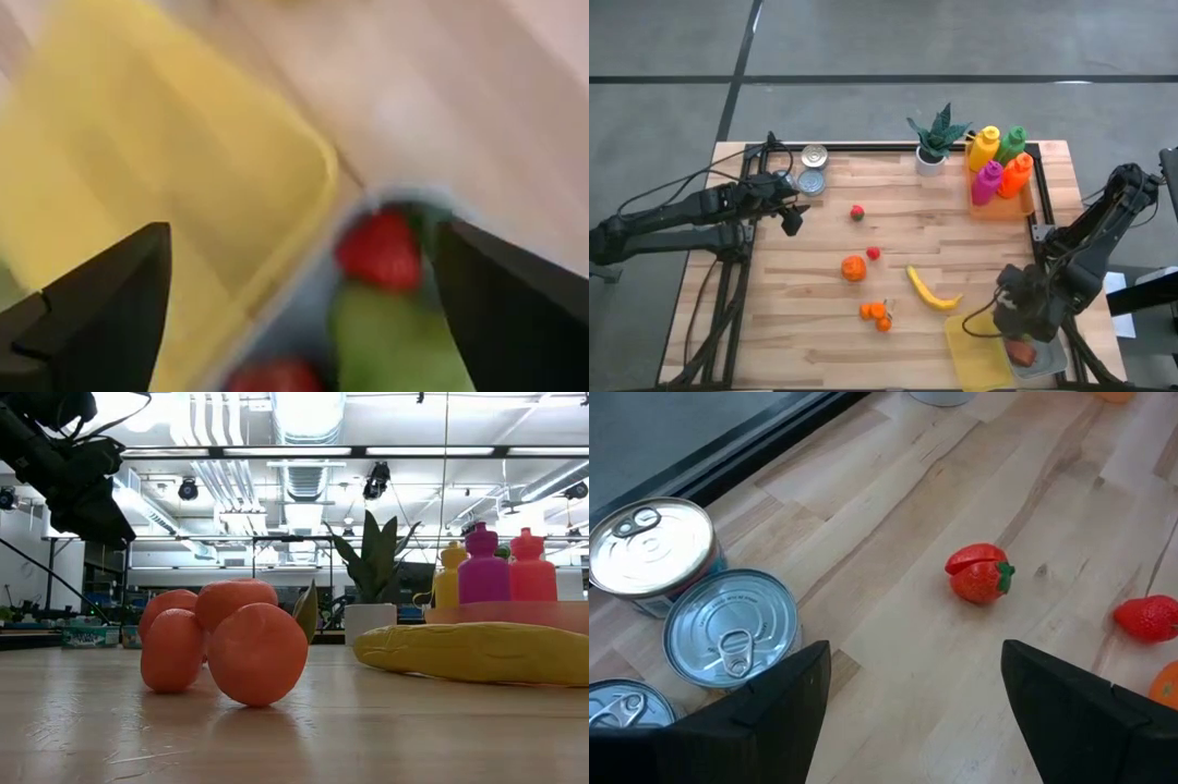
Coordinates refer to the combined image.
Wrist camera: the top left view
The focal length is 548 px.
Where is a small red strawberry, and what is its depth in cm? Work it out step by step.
Pixel: (379, 250)
Opposite edges: (363, 218), (396, 292)
Size in pixels = √((396 - 363)² + (292 - 218)²) = 81 px
Physical size ≈ 3.2 cm
Depth = focal length × physical size / size in pixels = 548 × 3.2 / 81 = 21.6 cm
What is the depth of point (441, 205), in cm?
23.6
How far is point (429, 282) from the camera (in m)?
0.221
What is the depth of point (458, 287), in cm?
9.5
